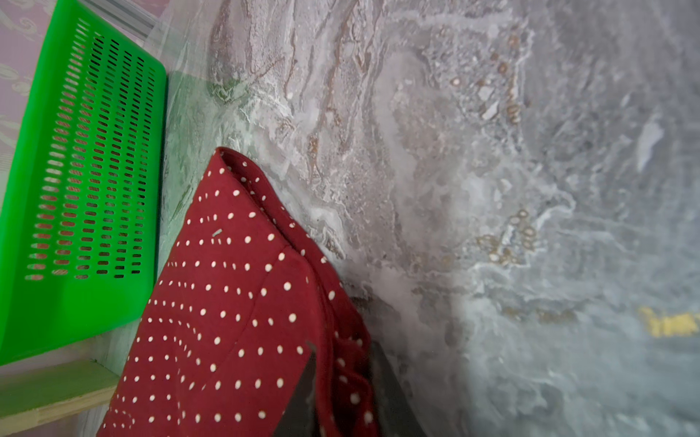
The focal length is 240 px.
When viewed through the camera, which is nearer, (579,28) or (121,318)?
(579,28)

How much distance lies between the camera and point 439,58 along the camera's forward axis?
0.10 meters

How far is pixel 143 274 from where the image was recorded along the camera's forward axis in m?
0.24

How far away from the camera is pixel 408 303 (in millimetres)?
93

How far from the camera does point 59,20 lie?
0.23m

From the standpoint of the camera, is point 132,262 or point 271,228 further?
point 132,262

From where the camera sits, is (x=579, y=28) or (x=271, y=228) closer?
(x=579, y=28)

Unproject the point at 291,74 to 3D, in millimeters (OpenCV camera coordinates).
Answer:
(-36, -86, 160)

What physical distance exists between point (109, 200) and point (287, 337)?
0.784 ft

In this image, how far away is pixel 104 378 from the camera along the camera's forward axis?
0.28m

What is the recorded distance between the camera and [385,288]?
0.10 metres

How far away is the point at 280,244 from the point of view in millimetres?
123

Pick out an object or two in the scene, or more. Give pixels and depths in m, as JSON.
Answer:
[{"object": "polka-dot skirt", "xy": [234, 302], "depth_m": 0.135}]

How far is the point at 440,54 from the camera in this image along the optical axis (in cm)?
10.0

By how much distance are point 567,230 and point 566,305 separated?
19 millimetres

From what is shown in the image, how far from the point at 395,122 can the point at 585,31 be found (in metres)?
0.06

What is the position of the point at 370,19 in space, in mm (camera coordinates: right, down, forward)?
(12, -93, 125)

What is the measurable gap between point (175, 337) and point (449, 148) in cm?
19.5
